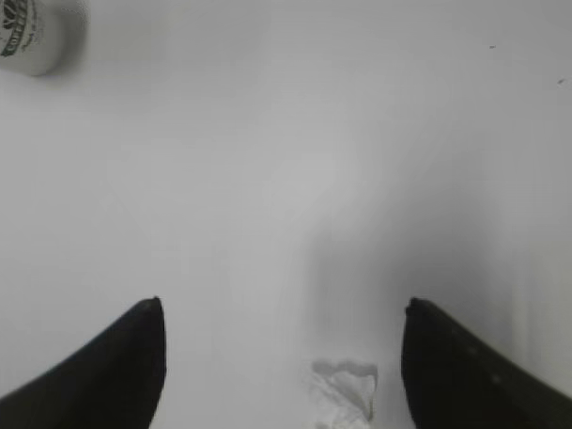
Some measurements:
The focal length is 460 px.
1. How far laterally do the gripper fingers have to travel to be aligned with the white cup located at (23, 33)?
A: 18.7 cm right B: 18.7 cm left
B
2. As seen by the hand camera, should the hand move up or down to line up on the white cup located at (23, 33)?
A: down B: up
B
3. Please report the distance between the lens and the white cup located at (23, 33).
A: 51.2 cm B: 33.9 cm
B
